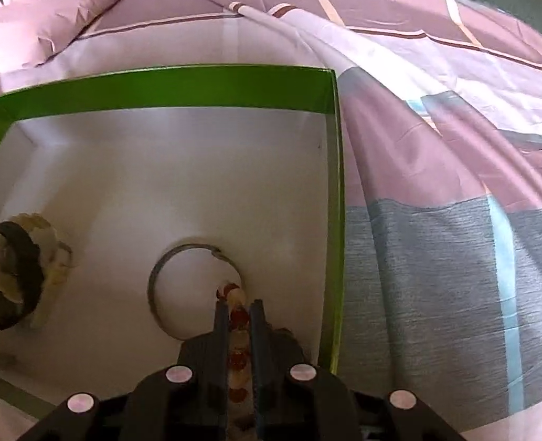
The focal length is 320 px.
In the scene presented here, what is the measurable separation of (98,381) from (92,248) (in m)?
0.09

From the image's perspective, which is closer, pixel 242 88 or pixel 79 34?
pixel 242 88

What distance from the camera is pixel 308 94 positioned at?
0.617 ft

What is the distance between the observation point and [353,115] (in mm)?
246

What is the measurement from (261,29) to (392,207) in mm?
244

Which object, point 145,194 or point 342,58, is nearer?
point 145,194

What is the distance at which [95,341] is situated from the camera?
17.0 cm

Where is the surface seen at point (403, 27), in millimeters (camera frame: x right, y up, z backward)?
(174, 244, -332)

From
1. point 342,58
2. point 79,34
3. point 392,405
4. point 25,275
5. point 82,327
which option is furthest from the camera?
point 79,34

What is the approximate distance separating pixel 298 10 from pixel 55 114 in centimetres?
26.8

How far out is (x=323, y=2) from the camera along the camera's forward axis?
0.36m

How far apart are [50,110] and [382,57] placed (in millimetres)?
294

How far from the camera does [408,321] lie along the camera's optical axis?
176 mm

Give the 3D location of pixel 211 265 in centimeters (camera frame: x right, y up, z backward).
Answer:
(-3.6, -2.7, -19.4)

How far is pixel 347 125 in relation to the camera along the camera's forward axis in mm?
244

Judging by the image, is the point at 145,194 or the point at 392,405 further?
the point at 145,194

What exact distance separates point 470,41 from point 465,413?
43.1 centimetres

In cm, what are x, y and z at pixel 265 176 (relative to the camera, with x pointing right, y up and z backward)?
(-0.3, 3.0, -22.2)

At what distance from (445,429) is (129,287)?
7.32 inches

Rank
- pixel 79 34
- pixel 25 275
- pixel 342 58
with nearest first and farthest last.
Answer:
pixel 25 275 < pixel 342 58 < pixel 79 34

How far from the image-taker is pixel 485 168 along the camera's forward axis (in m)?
0.22

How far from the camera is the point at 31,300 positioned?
15.7 centimetres

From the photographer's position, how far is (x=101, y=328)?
0.571 ft
